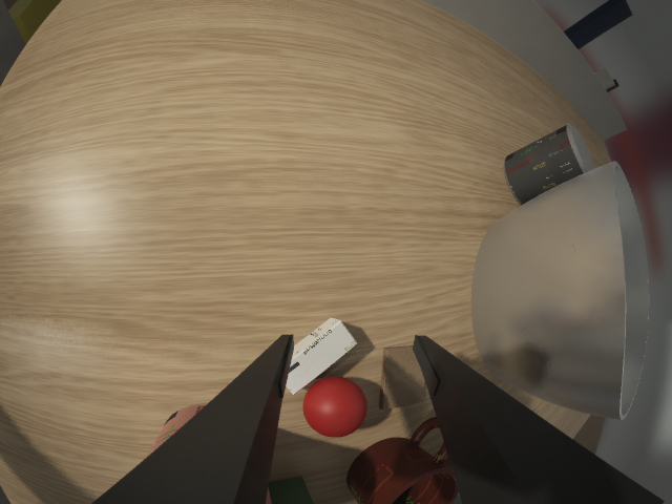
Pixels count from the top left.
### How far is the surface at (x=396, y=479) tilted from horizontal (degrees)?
roughly 90 degrees

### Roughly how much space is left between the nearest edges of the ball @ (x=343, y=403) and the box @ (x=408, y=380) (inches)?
roughly 1.0 inches

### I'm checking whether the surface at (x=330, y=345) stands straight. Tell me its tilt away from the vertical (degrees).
roughly 90 degrees

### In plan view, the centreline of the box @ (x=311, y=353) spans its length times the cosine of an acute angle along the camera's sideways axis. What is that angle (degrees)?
roughly 37 degrees

